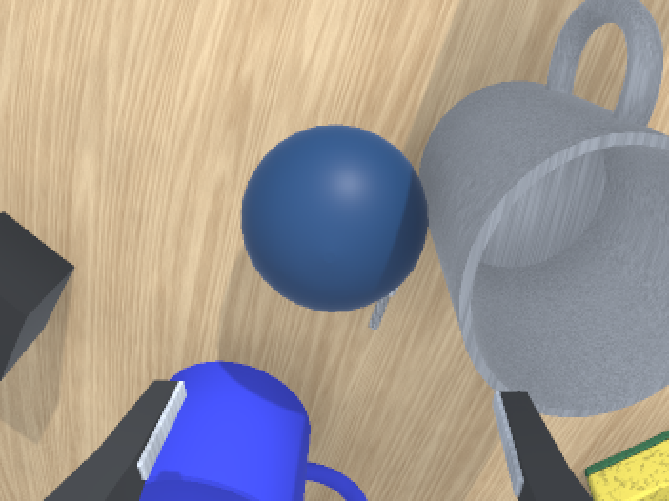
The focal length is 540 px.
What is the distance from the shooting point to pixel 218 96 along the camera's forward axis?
209 millimetres

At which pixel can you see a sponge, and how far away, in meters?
(656,500), 0.248 meters

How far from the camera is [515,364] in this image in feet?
0.513

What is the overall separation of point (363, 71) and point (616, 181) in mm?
112

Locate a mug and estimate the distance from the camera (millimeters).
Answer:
(586, 235), 217 millimeters

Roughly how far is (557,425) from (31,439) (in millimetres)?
324

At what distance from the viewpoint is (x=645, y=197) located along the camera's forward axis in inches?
6.84

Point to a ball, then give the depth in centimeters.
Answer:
(334, 218), 15.9 centimeters

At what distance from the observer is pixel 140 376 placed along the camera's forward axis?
0.268 metres

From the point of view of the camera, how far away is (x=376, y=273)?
0.168 metres

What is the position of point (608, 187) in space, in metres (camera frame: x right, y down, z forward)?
(0.116, -0.028, 0.207)

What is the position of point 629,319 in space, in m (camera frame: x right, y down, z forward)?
(0.102, 0.023, 0.165)

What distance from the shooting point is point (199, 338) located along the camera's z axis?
256mm

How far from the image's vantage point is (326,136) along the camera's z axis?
0.562ft

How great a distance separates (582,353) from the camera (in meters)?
0.165

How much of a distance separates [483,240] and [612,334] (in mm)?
82

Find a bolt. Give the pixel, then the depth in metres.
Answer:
(380, 311), 0.239 metres
